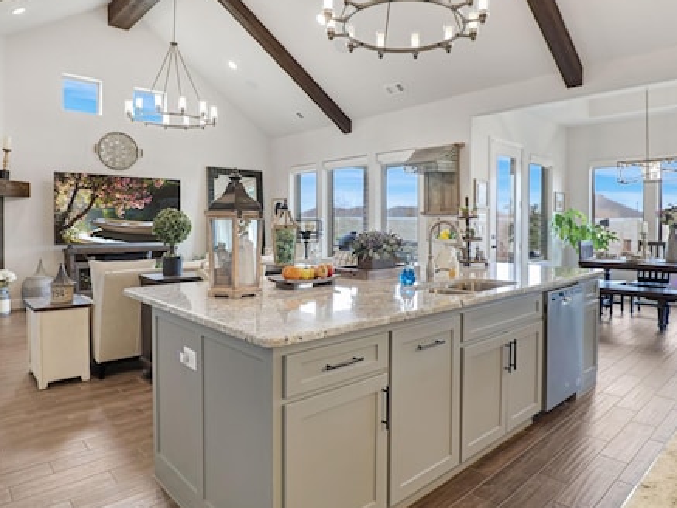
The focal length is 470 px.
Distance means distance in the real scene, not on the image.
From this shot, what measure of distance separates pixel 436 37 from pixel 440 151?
1612 millimetres

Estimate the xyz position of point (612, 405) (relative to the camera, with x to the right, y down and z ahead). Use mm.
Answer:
(2016, 1103, 3435)

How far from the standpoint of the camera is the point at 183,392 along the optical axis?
2.20m

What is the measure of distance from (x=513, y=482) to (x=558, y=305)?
1207mm

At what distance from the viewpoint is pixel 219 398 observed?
6.34ft

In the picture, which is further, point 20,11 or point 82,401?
point 20,11

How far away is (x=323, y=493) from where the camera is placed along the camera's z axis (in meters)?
1.82

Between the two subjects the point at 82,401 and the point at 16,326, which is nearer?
the point at 82,401

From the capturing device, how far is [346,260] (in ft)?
11.4

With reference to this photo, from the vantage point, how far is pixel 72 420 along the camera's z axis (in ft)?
10.7

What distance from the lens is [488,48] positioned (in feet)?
17.6

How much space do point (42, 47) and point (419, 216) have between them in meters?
6.22

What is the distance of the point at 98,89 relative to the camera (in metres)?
7.69

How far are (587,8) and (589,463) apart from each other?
417 cm

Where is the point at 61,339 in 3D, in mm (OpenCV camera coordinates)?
(-2223, 684, 3893)

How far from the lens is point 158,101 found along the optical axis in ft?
18.8

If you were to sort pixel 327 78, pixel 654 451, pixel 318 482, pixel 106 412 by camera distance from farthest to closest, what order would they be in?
pixel 327 78
pixel 106 412
pixel 654 451
pixel 318 482

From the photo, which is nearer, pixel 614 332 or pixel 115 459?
pixel 115 459

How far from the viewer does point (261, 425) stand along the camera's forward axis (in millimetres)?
1702

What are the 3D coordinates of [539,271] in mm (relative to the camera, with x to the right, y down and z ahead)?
(1544, 132, 3554)

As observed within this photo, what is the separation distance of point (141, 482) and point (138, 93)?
23.8ft

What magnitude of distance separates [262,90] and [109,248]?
3634 mm

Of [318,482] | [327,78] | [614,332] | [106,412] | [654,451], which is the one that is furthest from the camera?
[327,78]
